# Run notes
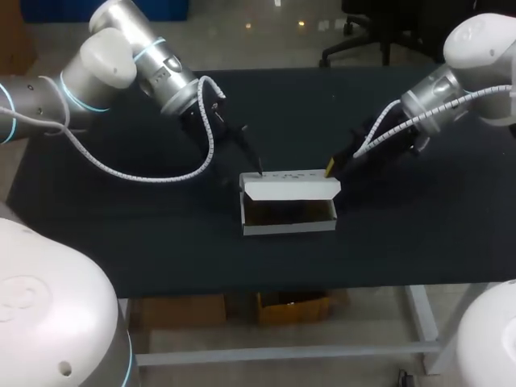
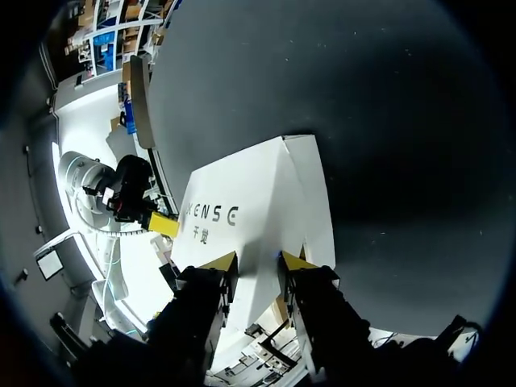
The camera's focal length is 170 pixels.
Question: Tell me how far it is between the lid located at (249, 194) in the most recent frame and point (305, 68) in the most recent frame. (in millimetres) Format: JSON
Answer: {"result_mm": 115}

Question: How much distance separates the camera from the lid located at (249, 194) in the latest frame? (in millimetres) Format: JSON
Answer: {"result_mm": 120}

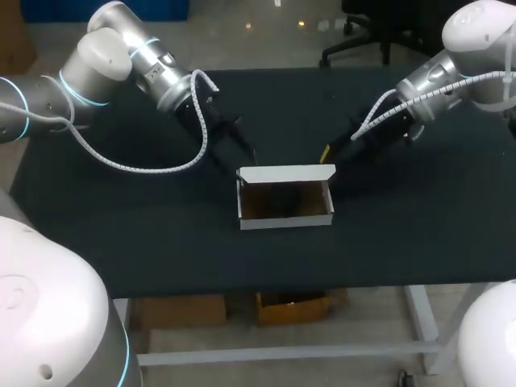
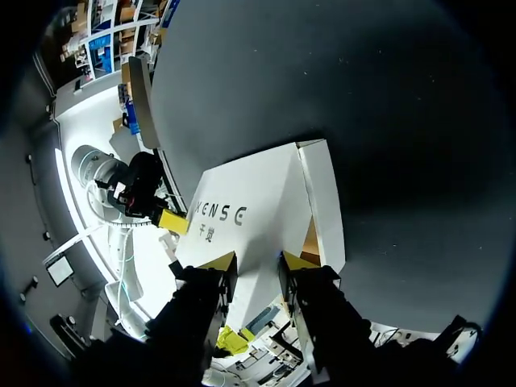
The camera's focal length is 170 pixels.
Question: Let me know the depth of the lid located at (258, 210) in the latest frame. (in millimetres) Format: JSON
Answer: {"result_mm": 118}

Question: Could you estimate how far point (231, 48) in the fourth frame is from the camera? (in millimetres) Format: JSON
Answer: {"result_mm": 153}

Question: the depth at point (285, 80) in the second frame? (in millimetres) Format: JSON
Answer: {"result_mm": 128}

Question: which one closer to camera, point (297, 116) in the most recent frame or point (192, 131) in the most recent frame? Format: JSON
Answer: {"result": "point (297, 116) in the most recent frame"}

